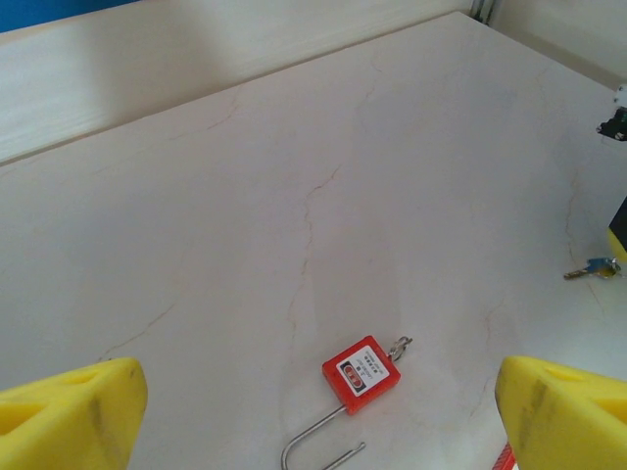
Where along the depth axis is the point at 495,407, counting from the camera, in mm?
283 mm.
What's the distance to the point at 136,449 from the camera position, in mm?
268 mm.
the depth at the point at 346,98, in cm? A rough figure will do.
52 cm.
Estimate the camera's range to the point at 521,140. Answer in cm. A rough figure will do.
47 cm.
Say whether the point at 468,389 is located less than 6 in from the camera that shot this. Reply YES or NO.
NO.
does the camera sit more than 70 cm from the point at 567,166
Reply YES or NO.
NO.
